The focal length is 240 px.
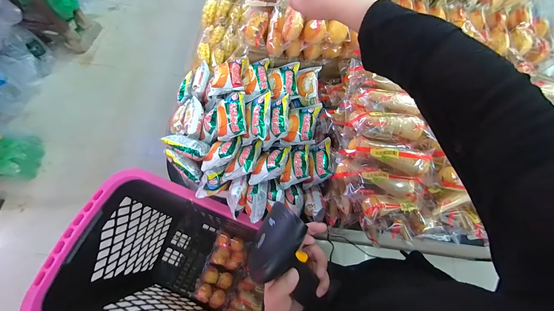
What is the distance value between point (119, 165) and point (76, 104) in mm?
453

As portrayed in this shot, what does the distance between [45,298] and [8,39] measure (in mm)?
1686

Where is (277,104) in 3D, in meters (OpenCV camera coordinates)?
(0.001, -0.104, 0.475)

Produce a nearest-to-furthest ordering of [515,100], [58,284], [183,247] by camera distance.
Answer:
[515,100]
[58,284]
[183,247]

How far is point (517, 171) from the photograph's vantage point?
0.202 metres

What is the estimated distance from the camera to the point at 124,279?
746 millimetres

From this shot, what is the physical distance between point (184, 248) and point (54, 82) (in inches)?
58.53

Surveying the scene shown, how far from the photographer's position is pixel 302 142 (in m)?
0.472

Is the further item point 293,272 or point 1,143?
point 1,143

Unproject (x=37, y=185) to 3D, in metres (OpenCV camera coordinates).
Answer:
(-1.403, 0.175, 1.380)

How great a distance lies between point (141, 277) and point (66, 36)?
1.746 meters

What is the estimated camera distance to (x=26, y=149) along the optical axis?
52.65 inches

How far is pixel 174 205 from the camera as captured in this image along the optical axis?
38.40 inches

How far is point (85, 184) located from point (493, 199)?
1991 mm

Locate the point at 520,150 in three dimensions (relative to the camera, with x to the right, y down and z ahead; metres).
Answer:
(0.203, -0.004, 0.196)

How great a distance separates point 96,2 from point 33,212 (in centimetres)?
159.6

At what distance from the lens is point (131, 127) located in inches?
64.60

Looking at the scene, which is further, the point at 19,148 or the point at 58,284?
the point at 19,148

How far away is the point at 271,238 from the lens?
0.868 feet

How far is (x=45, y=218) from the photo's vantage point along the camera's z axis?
4.594 feet

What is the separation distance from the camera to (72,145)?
4.883 feet

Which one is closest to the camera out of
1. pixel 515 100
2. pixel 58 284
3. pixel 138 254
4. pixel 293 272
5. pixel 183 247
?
pixel 515 100

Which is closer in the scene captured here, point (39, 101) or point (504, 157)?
point (504, 157)
